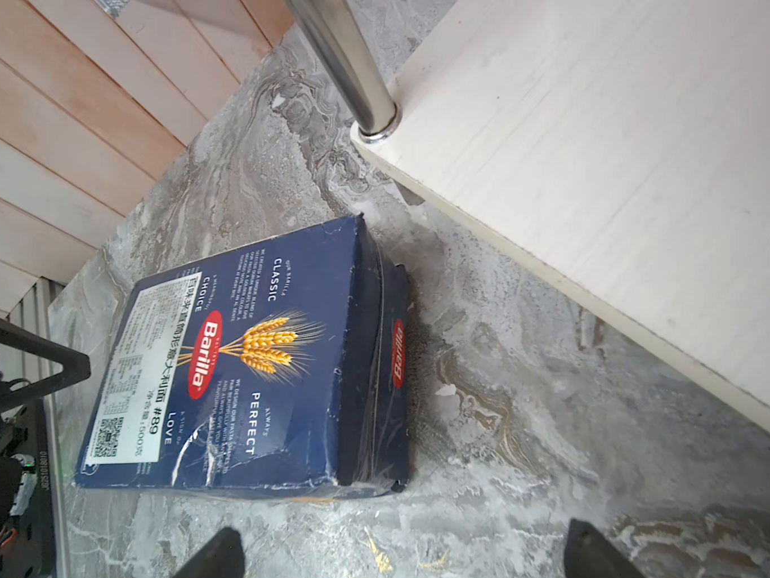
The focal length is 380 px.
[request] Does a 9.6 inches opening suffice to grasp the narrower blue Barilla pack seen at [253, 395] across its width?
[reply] yes
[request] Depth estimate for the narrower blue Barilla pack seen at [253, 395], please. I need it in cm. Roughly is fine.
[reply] ~20 centimeters
